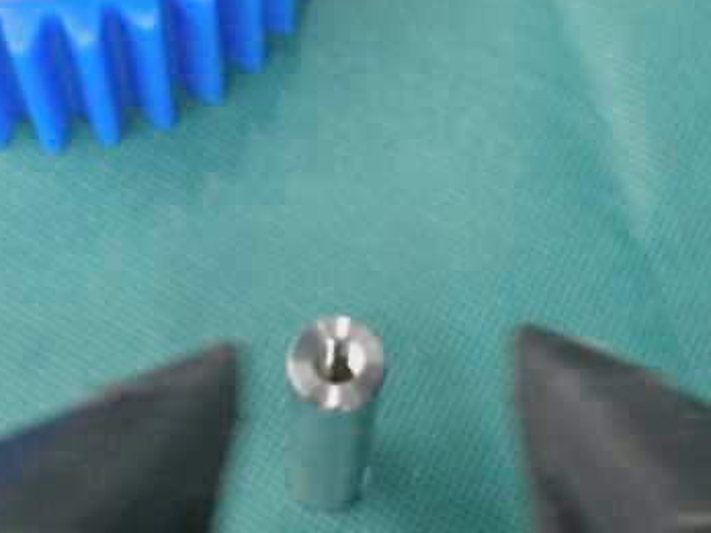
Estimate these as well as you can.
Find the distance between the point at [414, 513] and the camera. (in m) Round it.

0.18 metres.

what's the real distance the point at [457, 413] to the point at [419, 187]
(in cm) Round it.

4 centimetres.

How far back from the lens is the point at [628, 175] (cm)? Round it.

21 centimetres.

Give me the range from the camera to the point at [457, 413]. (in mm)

190 millimetres.

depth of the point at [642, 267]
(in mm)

201 millimetres.

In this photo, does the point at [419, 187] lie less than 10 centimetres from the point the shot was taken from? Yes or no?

No.

